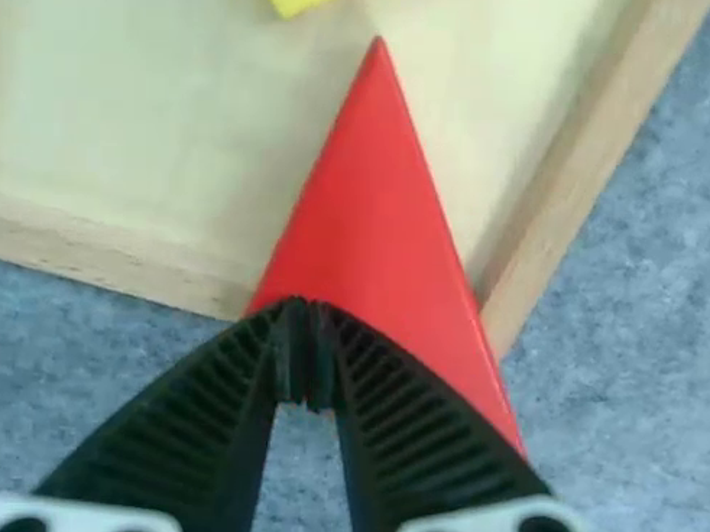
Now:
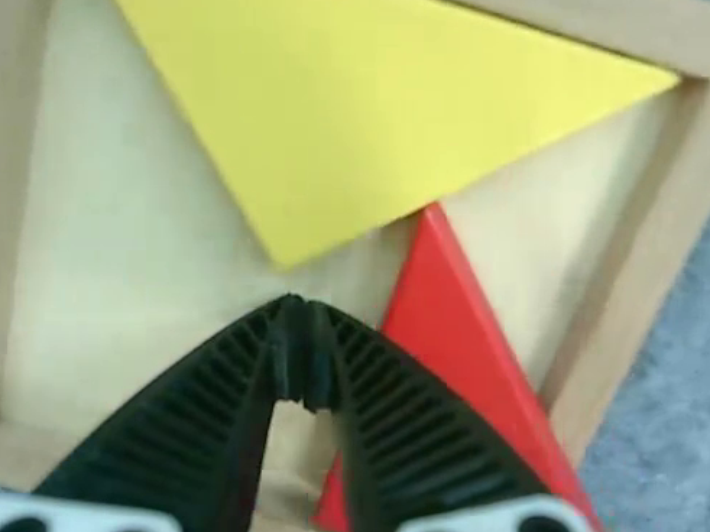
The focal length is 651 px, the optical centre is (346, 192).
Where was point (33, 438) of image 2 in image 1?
[14, 209]
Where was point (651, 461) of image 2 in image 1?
[640, 247]
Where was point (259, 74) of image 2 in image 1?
out of view
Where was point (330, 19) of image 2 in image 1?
out of view
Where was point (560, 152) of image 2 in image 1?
out of view
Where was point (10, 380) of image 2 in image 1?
out of view
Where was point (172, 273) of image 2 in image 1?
[161, 28]
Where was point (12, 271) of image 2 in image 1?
out of view
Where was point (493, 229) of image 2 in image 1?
out of view
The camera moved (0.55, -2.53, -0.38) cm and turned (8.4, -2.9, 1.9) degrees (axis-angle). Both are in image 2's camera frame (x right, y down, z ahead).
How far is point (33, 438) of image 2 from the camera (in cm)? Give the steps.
In image 1: (14, 209)
Lens distortion: small
Without the rotation = (14, 209) rotated by (-8.4, 2.9, -1.9) degrees = (52, 314)
Parallax in y = 314 - 438 = -124 px
Pixels from centre = 314 - 192 = 122 px
Depth = (focal length · move down - pixels from centre · move ahead) / parallax = (651 · (-2.53) - 122 · (-0.38)) / (-124) = (-1647.03 - (-46.36)) / (-124) = -1600.67 / (-124) = 12.9 cm
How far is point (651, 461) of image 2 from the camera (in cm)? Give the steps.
In image 1: (640, 247)
Lens distortion: small
Without the rotation = (640, 247) rotated by (-8.4, 2.9, -1.9) degrees = (691, 337)
Parallax in y = 337 - 461 = -124 px
Pixels from centre = 337 - 192 = 145 px
Depth = (focal length · move down - pixels from centre · move ahead) / parallax = (651 · (-2.53) - 145 · (-0.38)) / (-124) = (-1647.03 - (-55.1)) / (-124) = -1591.93 / (-124) = 12.8 cm
